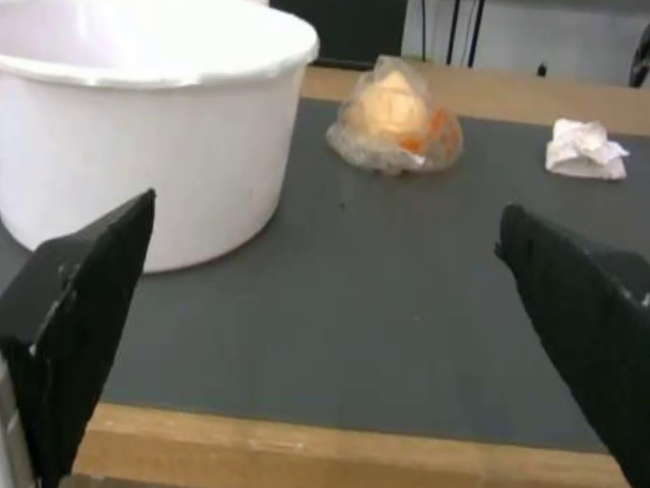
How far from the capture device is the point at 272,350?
0.729ft

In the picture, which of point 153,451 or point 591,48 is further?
point 591,48

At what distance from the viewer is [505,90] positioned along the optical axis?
2.240 ft

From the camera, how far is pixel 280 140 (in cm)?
26.0

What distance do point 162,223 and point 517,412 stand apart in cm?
18.2

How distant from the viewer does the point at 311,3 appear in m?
0.63

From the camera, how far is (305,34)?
30.6 cm

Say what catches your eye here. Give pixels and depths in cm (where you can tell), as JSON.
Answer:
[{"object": "clear bag", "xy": [396, 125]}, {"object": "bowl", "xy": [124, 114], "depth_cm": 19.0}, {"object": "tissue", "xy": [585, 149], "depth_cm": 42.2}]

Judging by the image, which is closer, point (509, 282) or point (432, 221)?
point (509, 282)

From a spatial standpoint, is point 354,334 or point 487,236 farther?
point 487,236

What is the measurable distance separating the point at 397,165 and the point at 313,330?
0.567ft

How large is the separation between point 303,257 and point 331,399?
0.305 ft

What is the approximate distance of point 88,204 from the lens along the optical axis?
0.691 ft

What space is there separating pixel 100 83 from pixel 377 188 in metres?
0.23

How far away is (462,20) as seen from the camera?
278.4 centimetres

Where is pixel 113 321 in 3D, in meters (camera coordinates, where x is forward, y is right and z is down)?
(0.101, -0.049, 0.013)

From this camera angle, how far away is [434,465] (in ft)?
0.63

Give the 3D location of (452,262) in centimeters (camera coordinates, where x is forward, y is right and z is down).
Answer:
(30.2, 8.2, 0.9)
